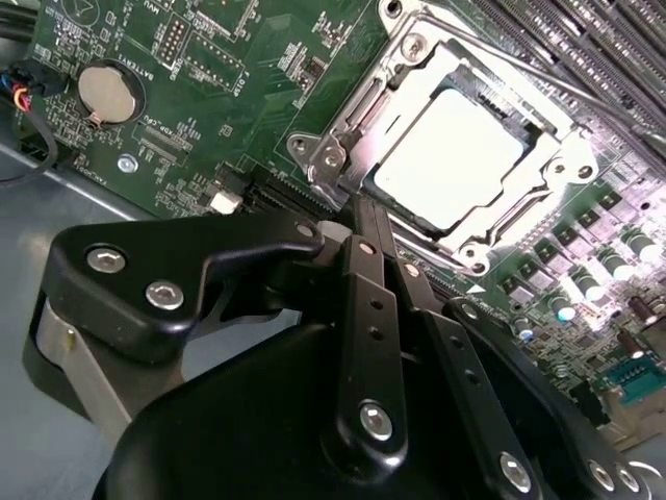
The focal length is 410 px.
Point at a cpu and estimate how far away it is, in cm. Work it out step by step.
Position in the image: (450, 155)
Edges: (413, 211), (491, 116)
Apparent size = sqrt((491 - 413)^2 + (211 - 116)^2) = 123 px
Actual size ≈ 4.3 cm
Distance from the camera = focal length * actual size / apparent size = 410 * 4.3 / 123 = 14.3 cm
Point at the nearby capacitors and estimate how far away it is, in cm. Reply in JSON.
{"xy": [583, 282], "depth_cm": 17.9}
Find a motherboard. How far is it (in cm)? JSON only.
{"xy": [209, 95], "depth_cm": 14.9}
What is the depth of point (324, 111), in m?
0.150
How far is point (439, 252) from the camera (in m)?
0.177
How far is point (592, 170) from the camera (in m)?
0.154
